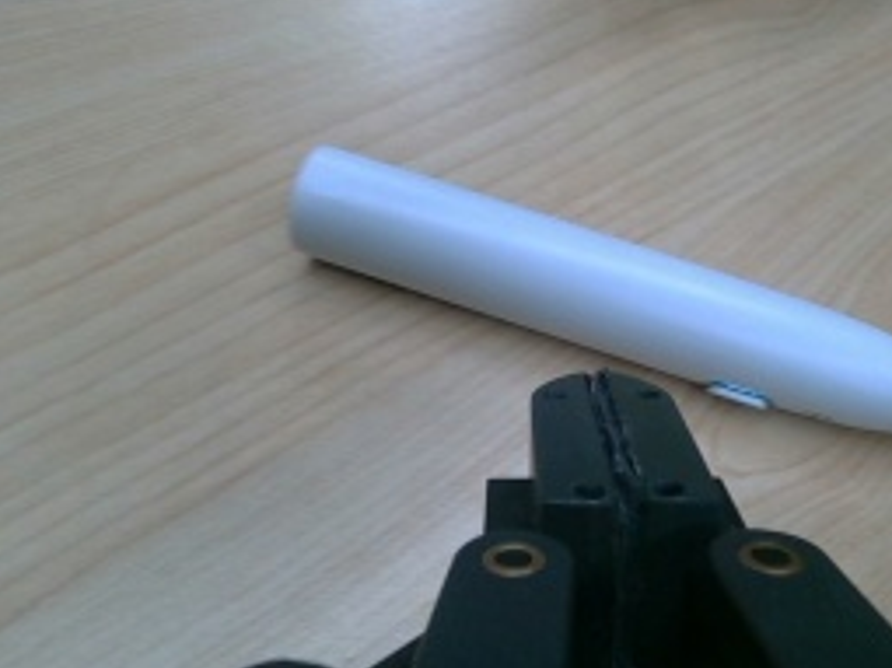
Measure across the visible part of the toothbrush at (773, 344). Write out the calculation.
True span ≈ 2.5 cm
Opposite edges: (754, 405), (790, 295)
Apparent span = √((790 − 754)² + (405 − 295)²) = 116 px
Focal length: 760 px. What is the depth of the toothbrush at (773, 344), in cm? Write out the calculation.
Depth = focal length × true span ÷ apparent span = 760 × 2.5 ÷ 116 = 16.4 cm
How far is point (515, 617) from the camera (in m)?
0.064
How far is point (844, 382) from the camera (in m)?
0.162
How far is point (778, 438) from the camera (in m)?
0.172
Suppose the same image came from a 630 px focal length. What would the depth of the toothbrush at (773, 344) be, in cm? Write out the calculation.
Depth = focal length × true span ÷ apparent span = 630 × 2.5 ÷ 116 = 13.6 cm
